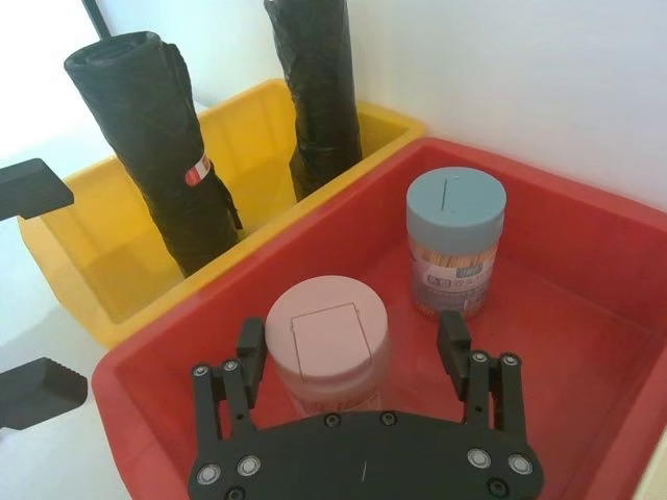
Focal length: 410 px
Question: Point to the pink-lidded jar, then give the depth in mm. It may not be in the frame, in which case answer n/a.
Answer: (325, 338), 159 mm

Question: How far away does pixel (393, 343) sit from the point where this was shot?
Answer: 245 mm

